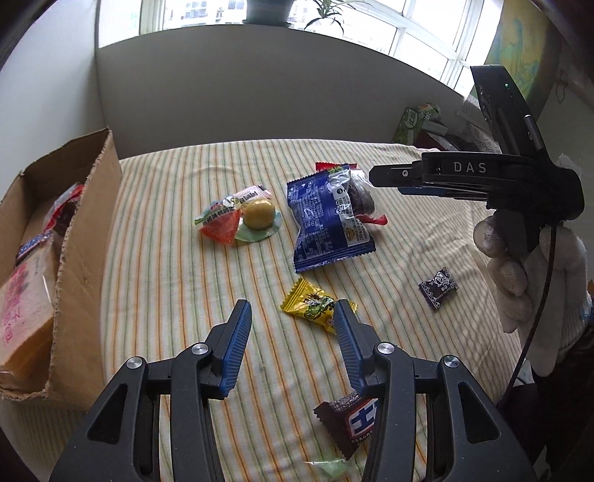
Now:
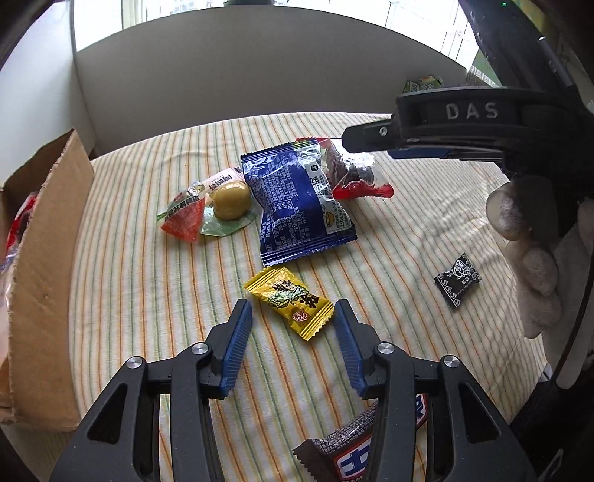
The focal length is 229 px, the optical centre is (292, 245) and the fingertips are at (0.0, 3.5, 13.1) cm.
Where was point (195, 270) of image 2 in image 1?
[230, 268]
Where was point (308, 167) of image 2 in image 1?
[335, 191]
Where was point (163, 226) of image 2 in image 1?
[202, 229]
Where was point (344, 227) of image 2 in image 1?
[363, 240]
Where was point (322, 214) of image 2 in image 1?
[342, 230]
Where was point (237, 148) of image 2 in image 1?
[259, 168]
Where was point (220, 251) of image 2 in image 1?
[250, 254]
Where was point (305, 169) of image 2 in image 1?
[331, 192]
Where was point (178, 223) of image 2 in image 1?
[216, 227]
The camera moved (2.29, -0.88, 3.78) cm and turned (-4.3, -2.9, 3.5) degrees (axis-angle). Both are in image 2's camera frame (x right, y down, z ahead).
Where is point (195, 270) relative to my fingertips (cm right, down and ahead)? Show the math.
Match in image 1: (230, 268)
Lens distortion: too large to triangulate
Depth ≈ 13.4 cm
Right of the camera ≈ -6.1 cm
Down from the camera ≈ 1.6 cm
Offset = (right, down, depth) − fingertips = (-6.1, 1.6, 13.4) − (0.0, 3.5, 13.1) = (-6.1, -1.9, 0.3) cm
Between the fingers? no
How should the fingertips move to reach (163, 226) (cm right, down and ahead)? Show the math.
Match in image 1: (202, 229)
Lens distortion: too large to triangulate
Depth ≈ 13.8 cm
Right of the camera ≈ -8.8 cm
Down from the camera ≈ -1.3 cm
Offset = (right, down, depth) − fingertips = (-8.8, -1.3, 13.8) − (0.0, 3.5, 13.1) = (-8.8, -4.8, 0.7) cm
Between the fingers? no
